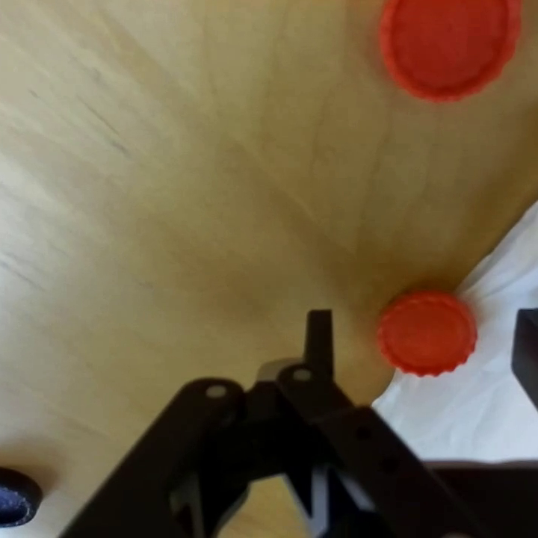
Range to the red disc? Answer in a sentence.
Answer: I'd estimate 17.9 cm.
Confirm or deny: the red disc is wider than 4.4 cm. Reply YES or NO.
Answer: NO.
